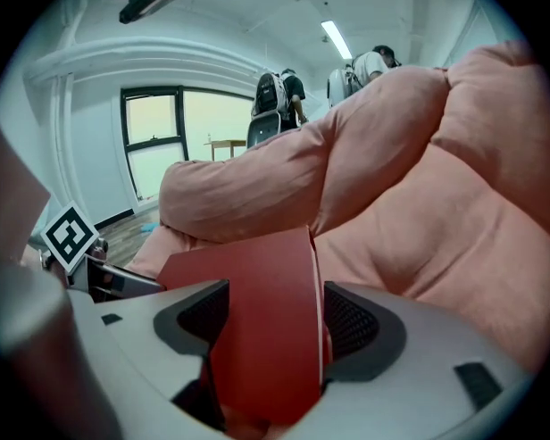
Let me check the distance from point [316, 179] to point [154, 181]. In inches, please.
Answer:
Just about 95.6 inches.
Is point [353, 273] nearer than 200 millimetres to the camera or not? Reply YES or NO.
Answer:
YES.
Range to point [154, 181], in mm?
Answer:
Approximately 1604 millimetres.
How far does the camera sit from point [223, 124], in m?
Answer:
Close to 2.178 metres.
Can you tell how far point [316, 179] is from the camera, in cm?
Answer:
Its depth is about 20.2 centimetres.
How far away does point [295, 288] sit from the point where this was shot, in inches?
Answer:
About 3.5 inches from the camera.
